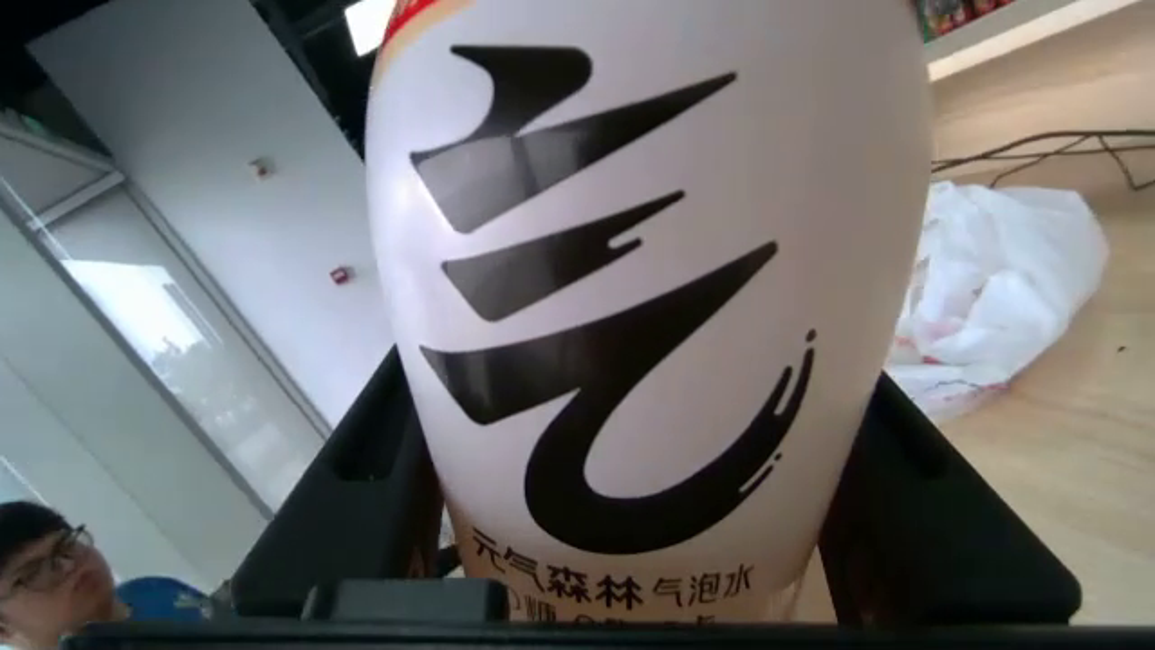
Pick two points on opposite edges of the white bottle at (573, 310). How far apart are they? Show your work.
Actual size ≈ 6.0 cm
Endpoints: (390, 310), (897, 310)
Size in pixels = 897 - 390 = 507 px
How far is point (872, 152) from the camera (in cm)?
5.8
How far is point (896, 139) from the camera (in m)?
0.059
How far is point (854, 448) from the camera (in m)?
0.085
